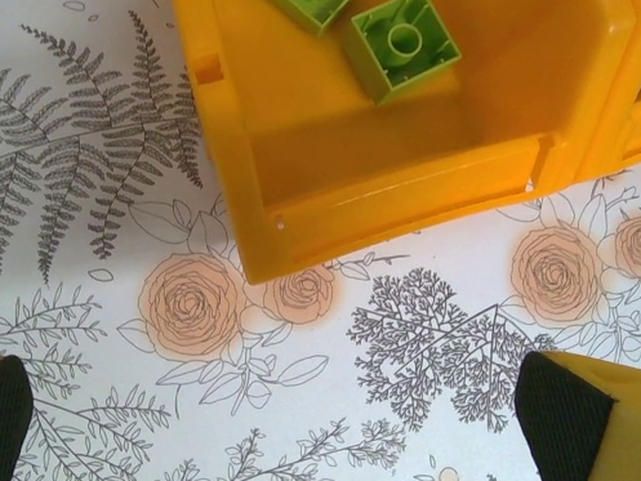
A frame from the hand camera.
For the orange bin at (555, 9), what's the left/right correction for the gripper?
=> 3.4 in right
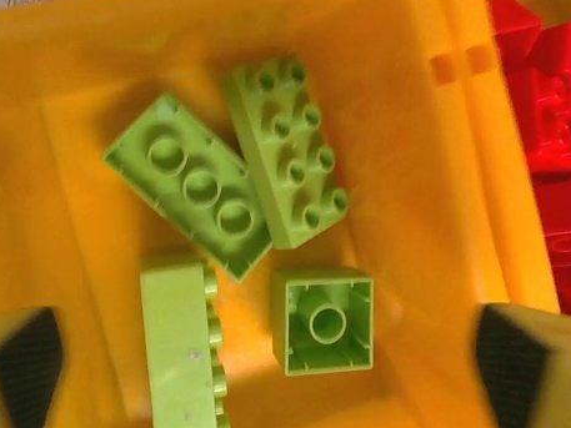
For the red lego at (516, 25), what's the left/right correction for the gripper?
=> 3.5 in right
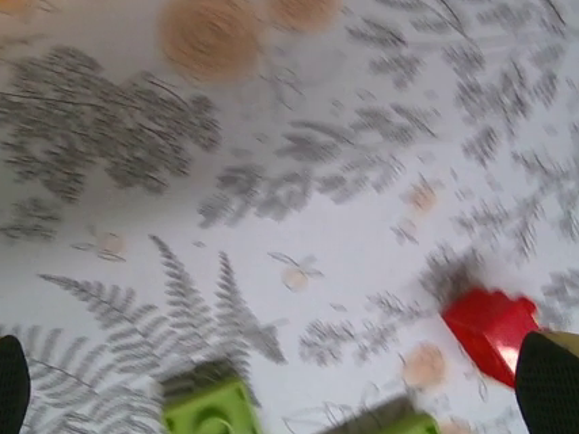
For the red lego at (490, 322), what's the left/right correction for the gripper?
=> 3.2 in right
